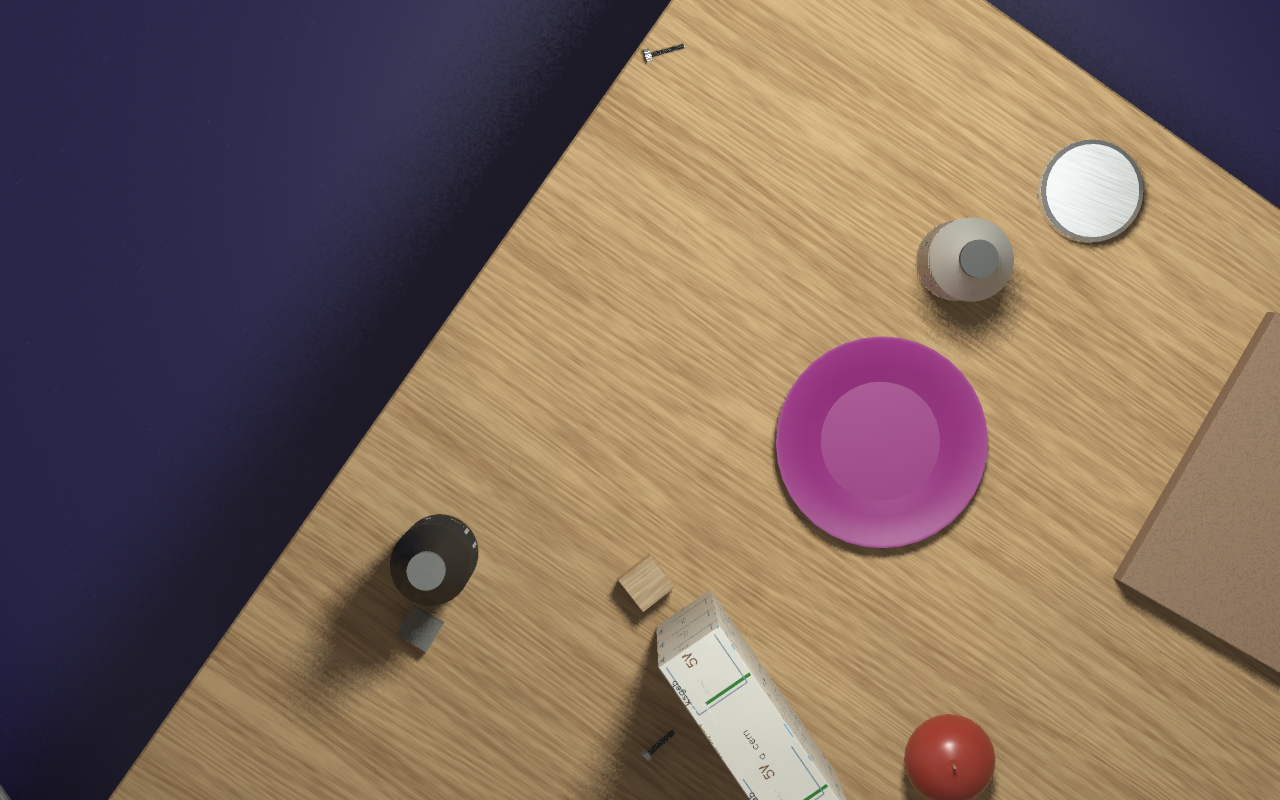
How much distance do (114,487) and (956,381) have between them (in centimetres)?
108.0

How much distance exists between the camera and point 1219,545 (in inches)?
107.13

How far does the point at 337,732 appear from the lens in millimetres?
2769

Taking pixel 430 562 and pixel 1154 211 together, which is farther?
pixel 1154 211

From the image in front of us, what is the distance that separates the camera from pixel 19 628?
3.45 meters

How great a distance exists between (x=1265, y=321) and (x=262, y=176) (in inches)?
45.67

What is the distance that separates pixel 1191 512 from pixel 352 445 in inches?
41.18

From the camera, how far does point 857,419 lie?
9.043 feet

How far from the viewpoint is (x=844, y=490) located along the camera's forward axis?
2.76 m

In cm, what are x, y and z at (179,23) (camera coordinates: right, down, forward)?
(-48.0, -39.3, 342.5)

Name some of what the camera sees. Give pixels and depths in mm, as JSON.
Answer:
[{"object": "bolt", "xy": [661, 52], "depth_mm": 2743}, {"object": "bottle", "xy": [434, 560], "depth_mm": 2577}]

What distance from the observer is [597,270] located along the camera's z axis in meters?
2.76

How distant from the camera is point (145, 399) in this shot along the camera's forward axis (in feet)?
11.28

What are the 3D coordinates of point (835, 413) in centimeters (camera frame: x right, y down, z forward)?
(16.4, 1.1, 275.6)

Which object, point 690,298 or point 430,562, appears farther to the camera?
point 690,298

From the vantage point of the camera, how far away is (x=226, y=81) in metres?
3.43

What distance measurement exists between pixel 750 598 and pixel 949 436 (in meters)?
0.22

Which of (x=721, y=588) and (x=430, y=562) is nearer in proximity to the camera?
(x=430, y=562)
